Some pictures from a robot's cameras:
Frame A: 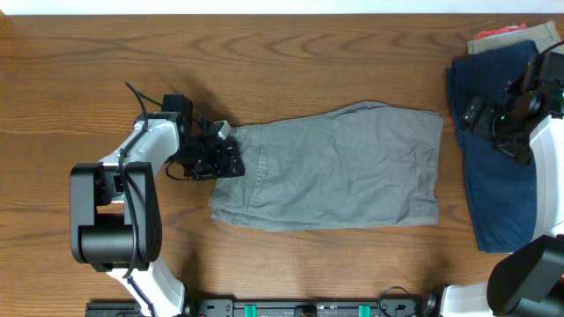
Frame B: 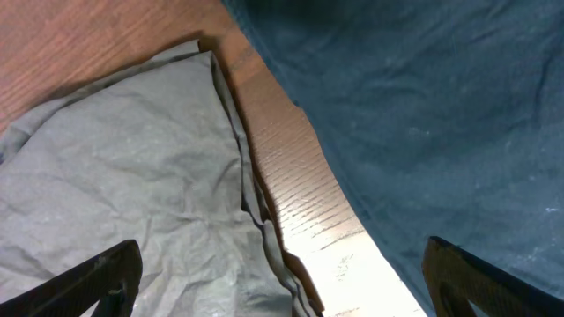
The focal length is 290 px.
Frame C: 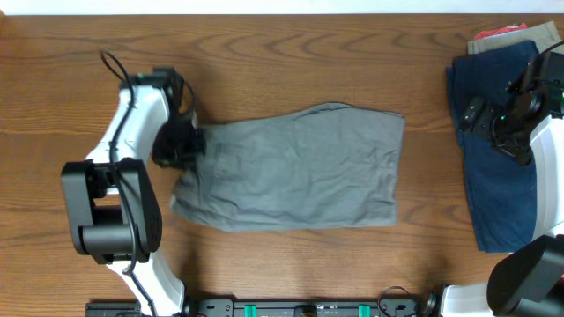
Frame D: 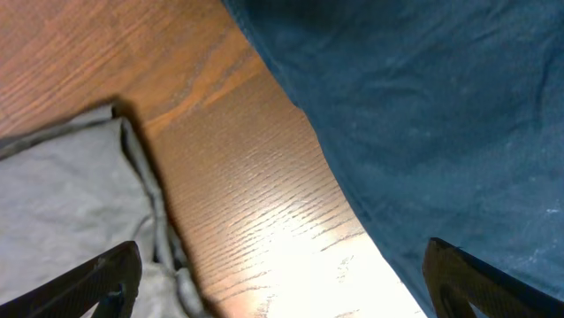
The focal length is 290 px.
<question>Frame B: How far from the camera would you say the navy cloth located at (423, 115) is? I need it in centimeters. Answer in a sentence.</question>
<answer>The navy cloth located at (423, 115) has a depth from the camera of 22.5 centimetres.</answer>
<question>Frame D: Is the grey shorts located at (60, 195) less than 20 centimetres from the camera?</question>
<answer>No.</answer>
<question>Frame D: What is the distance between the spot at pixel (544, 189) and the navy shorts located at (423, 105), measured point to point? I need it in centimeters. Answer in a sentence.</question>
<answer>Taking depth into account, the spot at pixel (544, 189) and the navy shorts located at (423, 105) are 11.7 centimetres apart.</answer>
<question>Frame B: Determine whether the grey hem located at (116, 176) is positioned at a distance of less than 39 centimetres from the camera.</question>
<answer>Yes.</answer>
